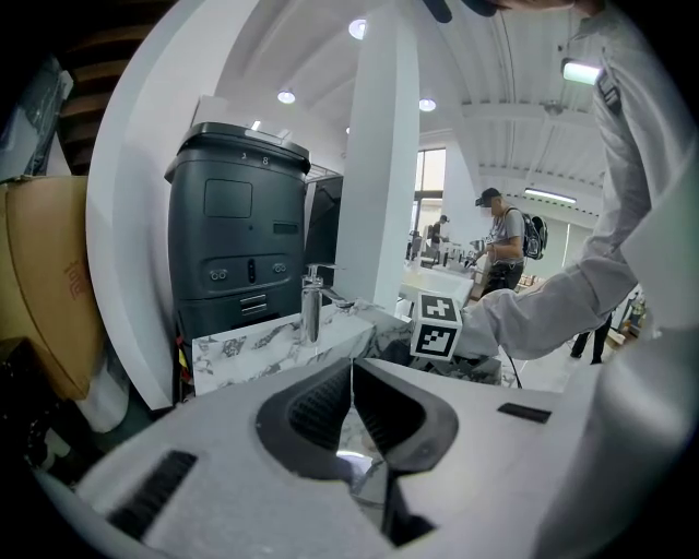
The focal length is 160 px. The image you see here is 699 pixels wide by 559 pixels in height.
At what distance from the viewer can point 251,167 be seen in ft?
1.474

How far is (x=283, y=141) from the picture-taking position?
1.452 feet

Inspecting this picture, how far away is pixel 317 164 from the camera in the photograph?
501.0 cm

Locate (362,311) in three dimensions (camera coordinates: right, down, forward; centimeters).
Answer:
(3.7, 10.1, 49.0)

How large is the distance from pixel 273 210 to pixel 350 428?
27.19 inches

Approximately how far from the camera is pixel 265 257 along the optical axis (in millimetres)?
578

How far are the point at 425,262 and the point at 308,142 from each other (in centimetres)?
512.9

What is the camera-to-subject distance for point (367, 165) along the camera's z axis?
548 millimetres

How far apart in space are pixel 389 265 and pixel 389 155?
39.9 cm

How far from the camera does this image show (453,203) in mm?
4088

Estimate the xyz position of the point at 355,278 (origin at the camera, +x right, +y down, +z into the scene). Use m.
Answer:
(0.023, 0.003, 0.659)

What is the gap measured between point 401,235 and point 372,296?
26.7cm

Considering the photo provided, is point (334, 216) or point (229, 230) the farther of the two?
point (334, 216)

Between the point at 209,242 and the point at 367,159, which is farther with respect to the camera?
the point at 367,159

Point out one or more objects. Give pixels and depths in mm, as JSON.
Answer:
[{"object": "black bin", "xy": [235, 241], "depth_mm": 481}]

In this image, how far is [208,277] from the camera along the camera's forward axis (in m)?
0.440

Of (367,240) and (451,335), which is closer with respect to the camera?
(451,335)

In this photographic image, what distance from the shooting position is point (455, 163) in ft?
12.326
